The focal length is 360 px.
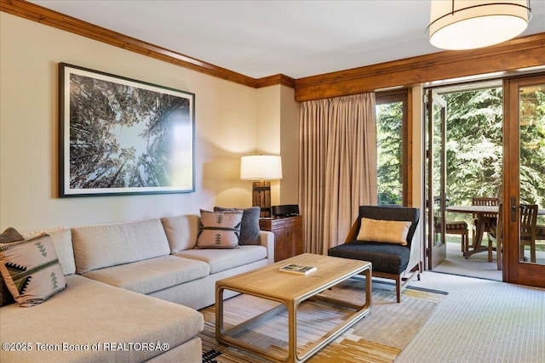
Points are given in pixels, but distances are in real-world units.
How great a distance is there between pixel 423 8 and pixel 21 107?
10.8 ft

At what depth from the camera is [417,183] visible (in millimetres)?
4312

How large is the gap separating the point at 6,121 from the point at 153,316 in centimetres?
198

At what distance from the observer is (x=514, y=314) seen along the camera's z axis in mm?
3041

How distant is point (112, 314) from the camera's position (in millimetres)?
1918

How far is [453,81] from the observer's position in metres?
4.02

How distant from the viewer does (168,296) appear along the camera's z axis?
9.30 ft

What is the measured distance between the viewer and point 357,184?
15.2 ft

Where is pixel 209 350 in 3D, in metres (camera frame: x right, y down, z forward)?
(-0.43, 1.14, 2.41)

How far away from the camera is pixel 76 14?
9.91ft

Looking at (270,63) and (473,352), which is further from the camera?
(270,63)

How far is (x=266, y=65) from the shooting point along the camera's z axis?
14.3 ft

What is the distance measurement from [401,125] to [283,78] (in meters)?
1.67

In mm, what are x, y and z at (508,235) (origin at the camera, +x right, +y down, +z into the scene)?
(2585, 587, 3928)

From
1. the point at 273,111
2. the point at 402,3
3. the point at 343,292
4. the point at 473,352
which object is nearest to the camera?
the point at 473,352

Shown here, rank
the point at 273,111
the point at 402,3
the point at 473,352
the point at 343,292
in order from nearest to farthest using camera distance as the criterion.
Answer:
the point at 473,352 → the point at 402,3 → the point at 343,292 → the point at 273,111

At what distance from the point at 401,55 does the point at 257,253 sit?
2.73 m

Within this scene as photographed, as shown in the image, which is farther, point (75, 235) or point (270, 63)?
point (270, 63)

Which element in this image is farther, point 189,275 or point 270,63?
point 270,63

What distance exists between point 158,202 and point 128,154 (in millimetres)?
620

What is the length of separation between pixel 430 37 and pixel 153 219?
2.80m

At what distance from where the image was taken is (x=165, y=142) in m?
3.86

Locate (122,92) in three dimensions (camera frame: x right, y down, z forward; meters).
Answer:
(-1.44, -0.86, 3.44)
